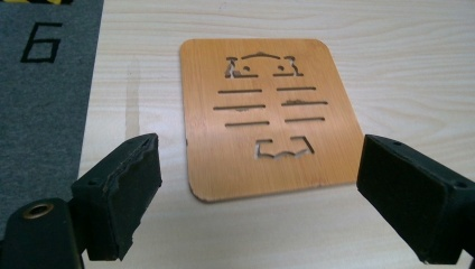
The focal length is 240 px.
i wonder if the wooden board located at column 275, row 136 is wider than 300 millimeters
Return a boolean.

false

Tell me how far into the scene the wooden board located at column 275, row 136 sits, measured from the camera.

roughly 18.8 centimeters

